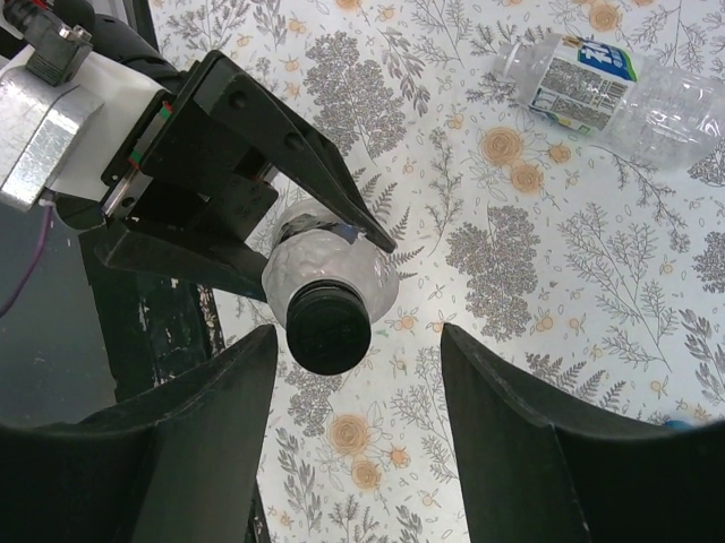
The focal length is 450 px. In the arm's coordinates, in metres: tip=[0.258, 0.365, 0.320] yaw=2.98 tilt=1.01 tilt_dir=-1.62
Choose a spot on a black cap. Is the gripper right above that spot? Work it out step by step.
Black cap: pixel (329, 319)
Spot straight below the gripper: (361, 333)
Error right in the image ≈ -0.011 m
Error up in the image ≈ 0.005 m
Image right, in the arm's axes = (cos(yaw), sin(yaw)) = (cos(2.98), sin(2.98)) = (-0.987, 0.161)
Image up, in the arm's axes = (-sin(yaw), cos(yaw)) = (-0.161, -0.987)
Move = error right × image right + error up × image up = -0.011 × (-0.987, 0.161) + 0.005 × (-0.161, -0.987) = (0.010, -0.007) m
Goal = tip + move = (0.258, 0.365) + (0.010, -0.007) = (0.268, 0.358) m
Distance to move = √(0.010² + (-0.007)²) = 0.012 m
Lined up (within 0.02 m)? 0.012 < 0.02, so yes
